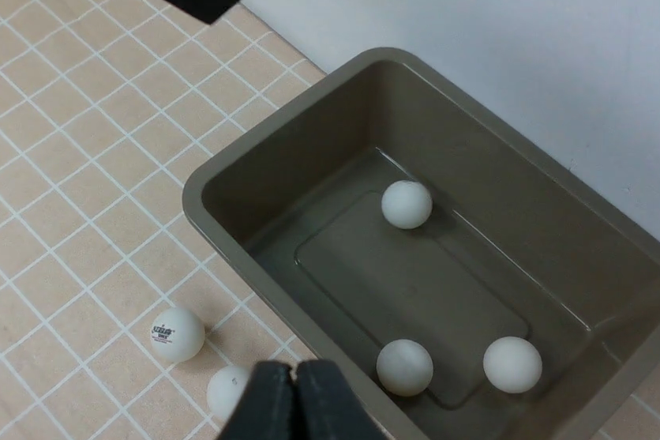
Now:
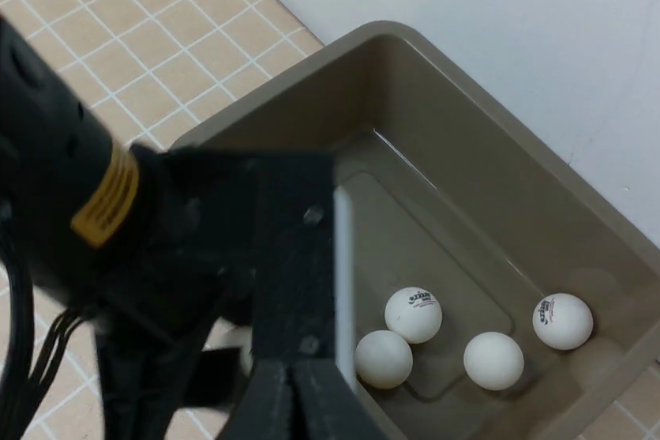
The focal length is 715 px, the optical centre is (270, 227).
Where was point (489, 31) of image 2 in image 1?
[481, 50]
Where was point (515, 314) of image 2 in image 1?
[530, 317]
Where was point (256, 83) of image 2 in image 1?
[263, 114]
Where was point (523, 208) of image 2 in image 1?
[528, 216]
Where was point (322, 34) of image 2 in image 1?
[324, 64]
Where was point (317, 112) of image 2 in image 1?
[324, 137]
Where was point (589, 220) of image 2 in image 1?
[593, 222]
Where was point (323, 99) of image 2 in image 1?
[328, 124]
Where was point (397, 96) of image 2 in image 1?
[399, 117]
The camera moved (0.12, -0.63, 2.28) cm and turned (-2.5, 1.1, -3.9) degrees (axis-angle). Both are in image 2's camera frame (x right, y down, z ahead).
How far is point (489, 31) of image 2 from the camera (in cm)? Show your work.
Match in image 1: (481, 50)
Lens distortion: small
With the camera's turn undone = (481, 50) rotated by (2.5, -1.1, 3.9) degrees = (481, 32)
Disparity in x = 481 - 489 = -8 px, too small to triangulate
Depth ≈ 48.8 cm
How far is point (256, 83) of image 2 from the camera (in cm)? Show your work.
Match in image 1: (263, 114)
Lens distortion: small
With the camera's turn undone = (263, 114) rotated by (2.5, -1.1, 3.9) degrees = (258, 81)
Disparity in x = 258 - 256 = 2 px, too small to triangulate
Depth ≈ 63.0 cm
